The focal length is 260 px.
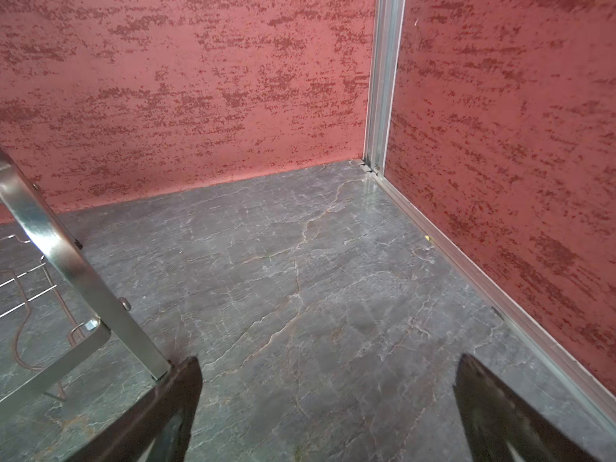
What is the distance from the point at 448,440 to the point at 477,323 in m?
0.100

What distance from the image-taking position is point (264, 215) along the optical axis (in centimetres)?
37.1

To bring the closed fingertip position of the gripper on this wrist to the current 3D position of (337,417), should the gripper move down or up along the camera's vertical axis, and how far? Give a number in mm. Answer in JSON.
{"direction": "down", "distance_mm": 77}

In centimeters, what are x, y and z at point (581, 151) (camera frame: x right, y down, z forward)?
(23.5, -6.4, 20.7)

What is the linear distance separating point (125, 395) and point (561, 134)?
1.371 feet

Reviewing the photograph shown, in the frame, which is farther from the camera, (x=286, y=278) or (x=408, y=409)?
(x=286, y=278)

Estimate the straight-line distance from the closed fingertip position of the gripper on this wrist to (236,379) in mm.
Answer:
146

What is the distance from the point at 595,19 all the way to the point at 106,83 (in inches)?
20.11

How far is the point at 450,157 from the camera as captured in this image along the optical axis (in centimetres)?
34.9

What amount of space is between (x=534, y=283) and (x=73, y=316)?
1.567 feet

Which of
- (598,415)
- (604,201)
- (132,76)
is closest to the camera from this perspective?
(598,415)

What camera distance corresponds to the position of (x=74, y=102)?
0.354m

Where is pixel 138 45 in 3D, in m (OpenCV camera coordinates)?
(-0.214, -0.219, 0.337)

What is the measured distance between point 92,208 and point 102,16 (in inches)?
9.22

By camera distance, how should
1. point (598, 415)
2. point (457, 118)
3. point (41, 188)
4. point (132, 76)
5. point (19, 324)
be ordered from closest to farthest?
point (598, 415) < point (19, 324) < point (457, 118) < point (132, 76) < point (41, 188)

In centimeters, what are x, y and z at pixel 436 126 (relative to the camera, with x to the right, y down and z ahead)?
(18.5, -14.0, 36.0)

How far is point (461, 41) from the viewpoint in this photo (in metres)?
0.293

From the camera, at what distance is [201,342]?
9.38 inches

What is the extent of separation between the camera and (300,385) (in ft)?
0.675

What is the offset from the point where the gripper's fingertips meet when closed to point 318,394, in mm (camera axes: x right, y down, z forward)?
(2, 67, 104)

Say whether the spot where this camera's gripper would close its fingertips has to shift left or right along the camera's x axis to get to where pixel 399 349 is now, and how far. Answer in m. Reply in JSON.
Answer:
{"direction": "right", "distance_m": 0.073}

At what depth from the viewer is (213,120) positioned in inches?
16.23

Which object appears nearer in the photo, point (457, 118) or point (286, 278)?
point (286, 278)

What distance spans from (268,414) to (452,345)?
0.523 feet

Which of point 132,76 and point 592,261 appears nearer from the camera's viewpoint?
point 592,261

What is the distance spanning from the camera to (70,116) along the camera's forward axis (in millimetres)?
361

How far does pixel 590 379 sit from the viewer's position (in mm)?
228
